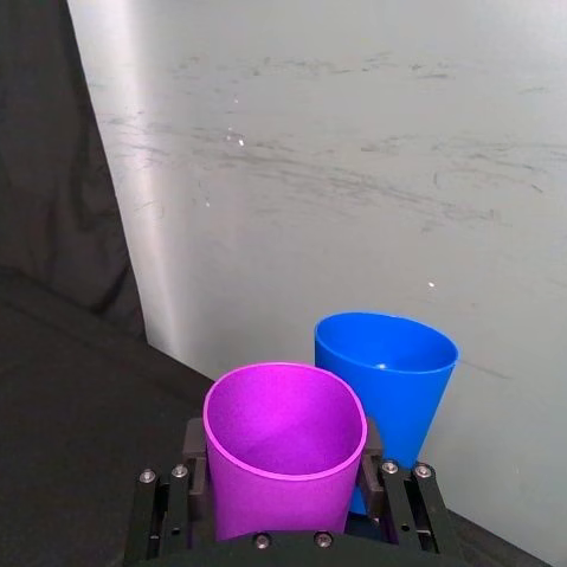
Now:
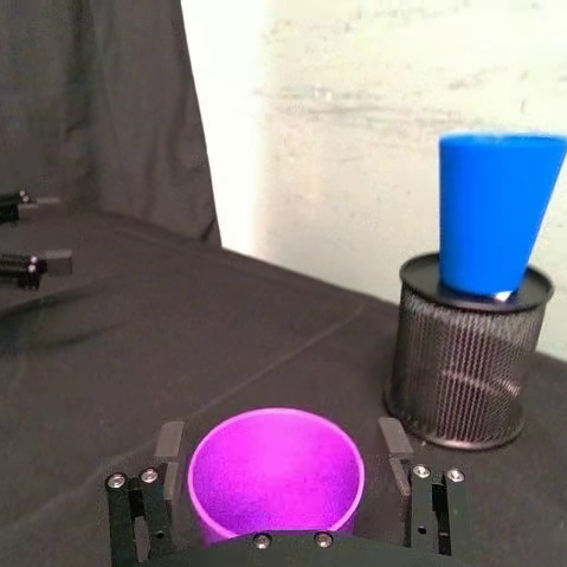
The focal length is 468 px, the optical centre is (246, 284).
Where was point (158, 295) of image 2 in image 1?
[29, 414]
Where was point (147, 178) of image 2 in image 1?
[49, 225]
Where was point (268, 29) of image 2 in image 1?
[175, 63]
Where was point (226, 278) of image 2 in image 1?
[113, 382]
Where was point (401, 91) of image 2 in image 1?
[314, 147]
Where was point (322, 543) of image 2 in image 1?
on the gripper
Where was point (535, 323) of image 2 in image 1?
out of view
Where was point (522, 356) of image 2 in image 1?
out of view
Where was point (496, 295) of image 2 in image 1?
hidden
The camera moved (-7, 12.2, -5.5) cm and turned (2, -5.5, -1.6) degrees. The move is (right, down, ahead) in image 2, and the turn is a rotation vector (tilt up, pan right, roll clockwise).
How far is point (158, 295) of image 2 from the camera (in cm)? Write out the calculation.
Match in image 1: (29, 414)
Lens distortion: small
With the camera's turn undone = (29, 414) rotated by (-2, 5.5, 1.6) degrees = (76, 421)
Parallax in y = 421 - 295 = 126 px
Pixels from centre = 421 - 284 = 137 px
Depth = (focal length * move down - pixels from centre * move ahead) / parallax = (468 * 12.2 - 137 * (-5.5)) / 126 = (5709.6 - (-753.5)) / 126 = 6463.1 / 126 = 51.3 cm
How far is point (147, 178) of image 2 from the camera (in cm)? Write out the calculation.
Match in image 1: (49, 225)
Lens distortion: small
With the camera's turn undone = (49, 225) rotated by (-2, 5.5, 1.6) degrees = (102, 239)
Parallax in y = 239 - 178 = 61 px
Pixels from centre = 239 - 284 = -45 px
Depth = (focal length * move down - pixels from centre * move ahead) / parallax = (468 * 12.2 - (-45) * (-5.5)) / 61 = (5709.6 - 247.5) / 61 = 5462.1 / 61 = 89.5 cm
